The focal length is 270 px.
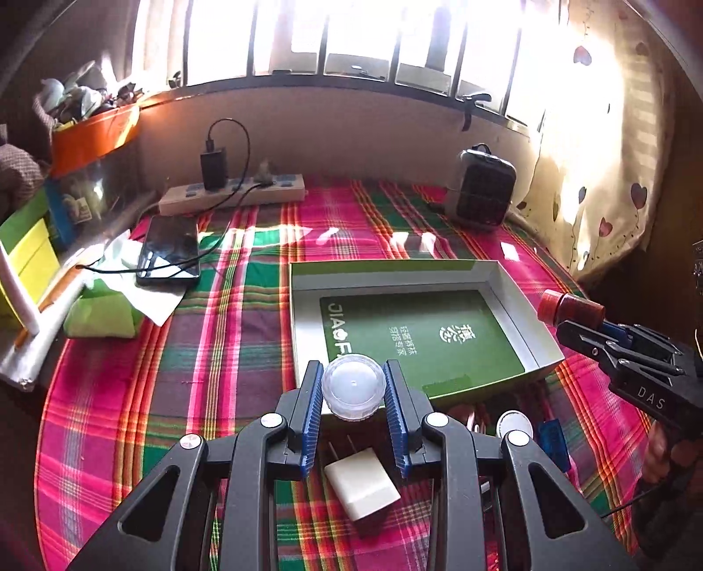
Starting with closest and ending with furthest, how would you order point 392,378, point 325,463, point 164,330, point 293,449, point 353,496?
point 293,449
point 392,378
point 353,496
point 325,463
point 164,330

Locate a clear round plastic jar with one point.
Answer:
(354, 387)

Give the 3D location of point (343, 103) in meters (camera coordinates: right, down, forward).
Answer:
(-0.013, -0.378, 0.427)

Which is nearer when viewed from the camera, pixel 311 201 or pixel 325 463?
pixel 325 463

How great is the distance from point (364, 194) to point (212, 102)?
367mm

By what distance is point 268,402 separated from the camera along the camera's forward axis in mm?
184

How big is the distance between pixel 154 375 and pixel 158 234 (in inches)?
7.76

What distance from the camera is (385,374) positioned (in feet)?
0.358

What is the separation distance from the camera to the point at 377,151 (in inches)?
19.77

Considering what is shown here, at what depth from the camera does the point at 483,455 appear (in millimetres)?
62

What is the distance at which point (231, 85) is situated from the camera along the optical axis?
36.2 centimetres

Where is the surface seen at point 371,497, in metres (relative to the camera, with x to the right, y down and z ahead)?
(0.012, 0.116, 0.127)

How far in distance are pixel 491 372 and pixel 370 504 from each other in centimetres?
16.2

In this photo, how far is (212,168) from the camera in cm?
36.5

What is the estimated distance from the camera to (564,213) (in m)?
0.471

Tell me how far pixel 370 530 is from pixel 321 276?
22.1 centimetres

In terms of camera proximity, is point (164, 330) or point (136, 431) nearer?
point (136, 431)

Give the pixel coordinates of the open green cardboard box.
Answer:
(505, 286)

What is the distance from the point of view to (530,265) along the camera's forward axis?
379 mm
